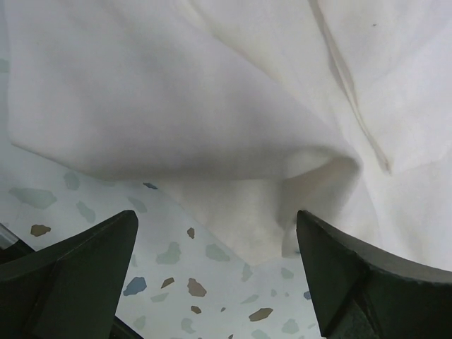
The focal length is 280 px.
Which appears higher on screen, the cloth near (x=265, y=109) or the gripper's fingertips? The cloth near (x=265, y=109) is higher in the picture.
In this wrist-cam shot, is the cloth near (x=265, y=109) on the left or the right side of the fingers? Right, as far as I can tell.
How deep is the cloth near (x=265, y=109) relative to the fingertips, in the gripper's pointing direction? That'd be 4.2 centimetres.
